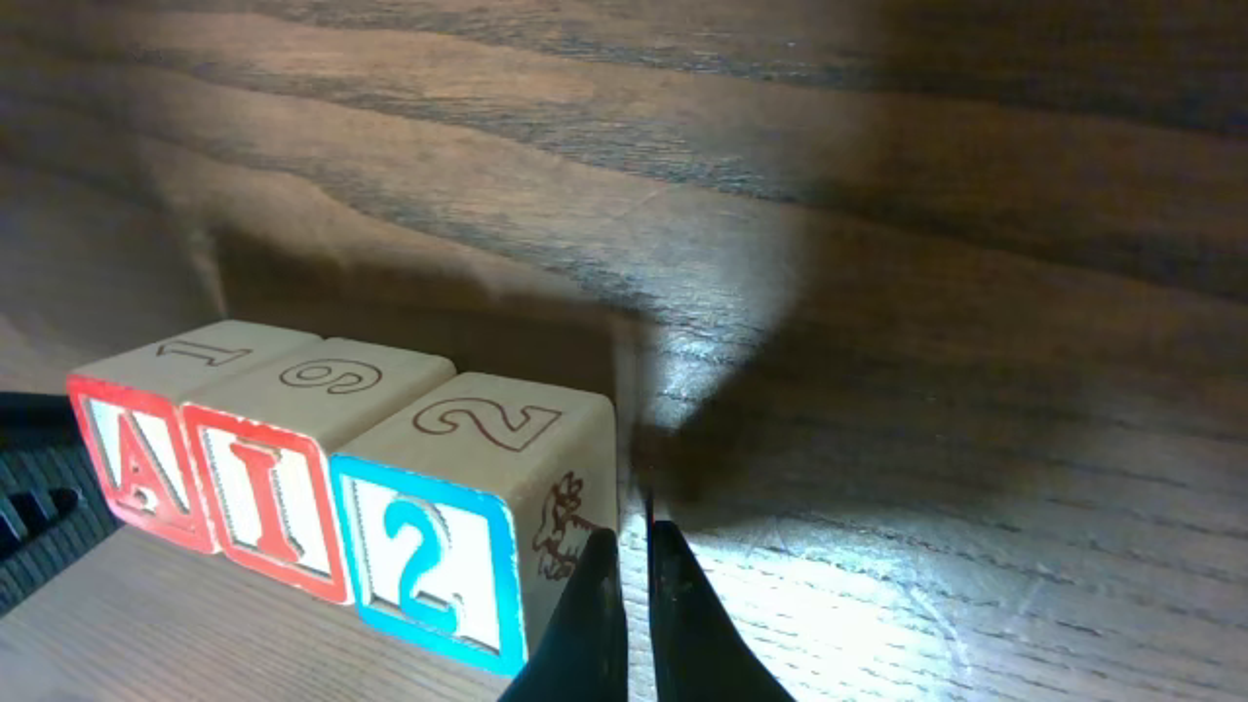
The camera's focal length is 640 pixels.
Turn the picture a quarter turn clockwise: would the block at x=474, y=484 be below or above the cube at x=127, y=390? Answer: below
If this image were projected onto a thin translucent screen, which side of the cube at x=127, y=390 would the block at x=474, y=484 seem to be on, left or right, to someone standing beside the projector? Answer: right
